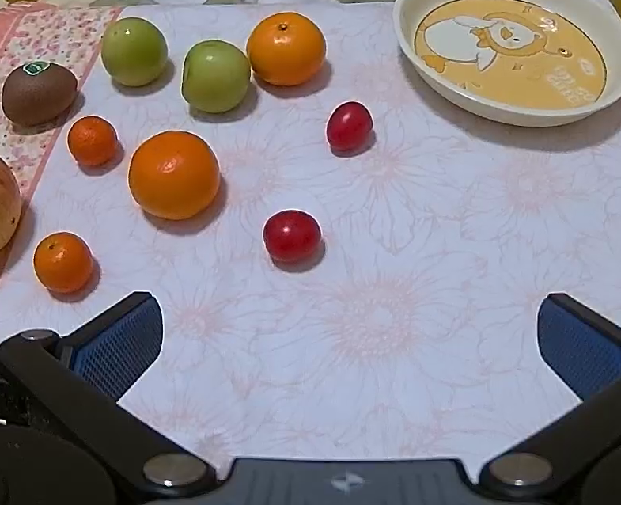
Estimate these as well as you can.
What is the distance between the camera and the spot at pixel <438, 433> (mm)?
~294 mm

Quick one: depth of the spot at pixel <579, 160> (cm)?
~38.5 cm

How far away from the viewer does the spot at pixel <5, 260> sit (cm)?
~36.1 cm

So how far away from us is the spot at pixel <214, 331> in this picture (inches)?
~13.1 in

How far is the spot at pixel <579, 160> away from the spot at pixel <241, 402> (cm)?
~27.9 cm

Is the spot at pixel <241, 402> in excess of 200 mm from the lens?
yes

